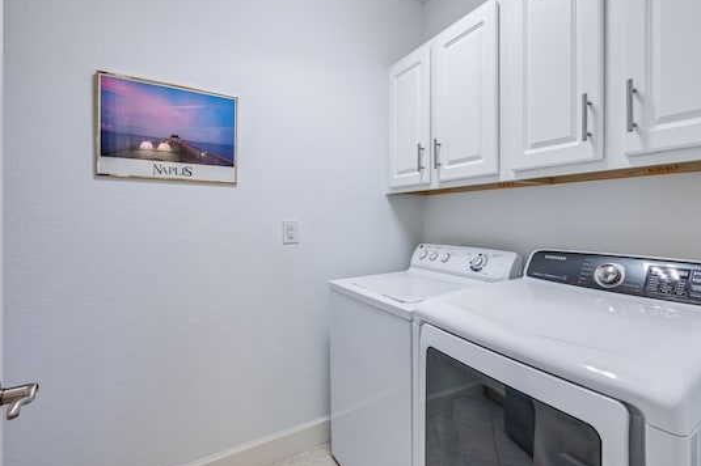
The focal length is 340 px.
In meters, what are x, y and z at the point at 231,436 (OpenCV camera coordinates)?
(-0.55, 0.96, 1.70)

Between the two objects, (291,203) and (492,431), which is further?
(291,203)

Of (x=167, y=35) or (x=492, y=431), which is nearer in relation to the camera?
(x=492, y=431)

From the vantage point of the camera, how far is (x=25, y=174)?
1296 mm

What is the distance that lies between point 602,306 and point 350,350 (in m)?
1.01

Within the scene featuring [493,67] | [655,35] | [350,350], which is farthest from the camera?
[350,350]

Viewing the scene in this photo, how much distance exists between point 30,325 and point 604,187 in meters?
2.22

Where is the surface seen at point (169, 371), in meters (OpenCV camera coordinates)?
(-0.77, 0.59, 1.56)

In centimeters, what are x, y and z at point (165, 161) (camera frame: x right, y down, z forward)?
(-78, -31, 150)

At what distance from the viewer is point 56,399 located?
1381 mm

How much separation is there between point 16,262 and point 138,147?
0.57 m

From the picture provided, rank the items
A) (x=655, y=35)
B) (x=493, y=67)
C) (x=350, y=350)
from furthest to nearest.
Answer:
(x=350, y=350)
(x=493, y=67)
(x=655, y=35)

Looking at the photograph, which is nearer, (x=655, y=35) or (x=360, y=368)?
(x=655, y=35)

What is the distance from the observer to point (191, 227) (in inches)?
61.9

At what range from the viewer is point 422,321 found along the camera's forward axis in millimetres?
1086

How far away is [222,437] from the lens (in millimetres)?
1676

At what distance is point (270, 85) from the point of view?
170 centimetres

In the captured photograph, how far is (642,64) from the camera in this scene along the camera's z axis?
34.2 inches

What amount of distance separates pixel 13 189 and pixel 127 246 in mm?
390

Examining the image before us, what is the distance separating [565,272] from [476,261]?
1.41 ft

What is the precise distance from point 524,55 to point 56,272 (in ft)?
6.32

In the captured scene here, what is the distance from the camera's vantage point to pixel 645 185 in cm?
113

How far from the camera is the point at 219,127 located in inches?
62.8
